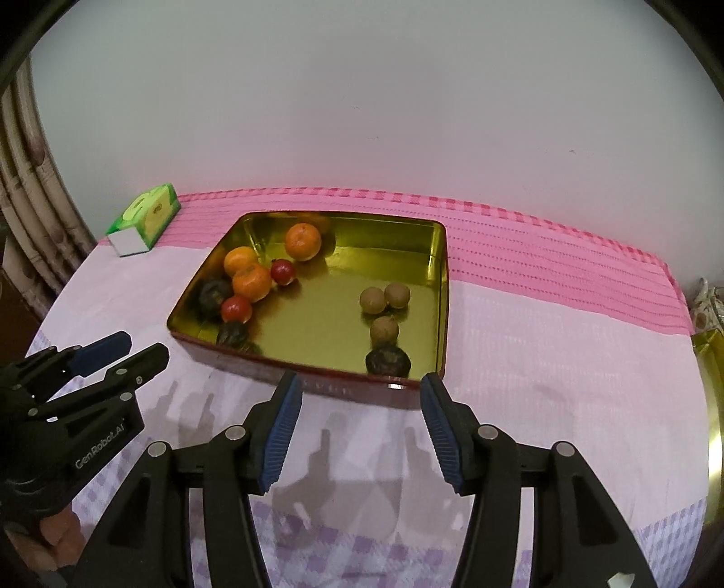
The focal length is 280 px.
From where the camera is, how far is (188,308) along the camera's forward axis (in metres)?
0.236

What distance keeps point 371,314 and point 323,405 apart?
0.303 ft

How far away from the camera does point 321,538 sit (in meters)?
0.145

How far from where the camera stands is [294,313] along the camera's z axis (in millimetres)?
270

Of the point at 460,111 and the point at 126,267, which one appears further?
the point at 126,267

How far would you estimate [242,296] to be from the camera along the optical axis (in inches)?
10.24

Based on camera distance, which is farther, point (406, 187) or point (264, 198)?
point (264, 198)

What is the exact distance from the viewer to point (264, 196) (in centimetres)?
41.5

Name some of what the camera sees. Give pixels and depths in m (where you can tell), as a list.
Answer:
- tin (446, 294): 0.207 m
- dark fruit (387, 359): 0.206 m
- curtain (27, 217)

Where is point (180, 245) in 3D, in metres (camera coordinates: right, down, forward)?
(-0.283, -0.097, 0.362)

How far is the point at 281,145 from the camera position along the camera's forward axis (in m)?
0.368

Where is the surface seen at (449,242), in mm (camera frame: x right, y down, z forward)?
(106, -78, 320)

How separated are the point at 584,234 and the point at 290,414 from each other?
452 mm

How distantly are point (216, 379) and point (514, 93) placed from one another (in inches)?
18.09

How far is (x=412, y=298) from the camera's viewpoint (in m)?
0.271

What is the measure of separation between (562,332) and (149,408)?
1.397ft

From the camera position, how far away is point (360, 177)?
1.264ft

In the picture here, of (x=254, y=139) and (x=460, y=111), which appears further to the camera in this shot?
(x=254, y=139)
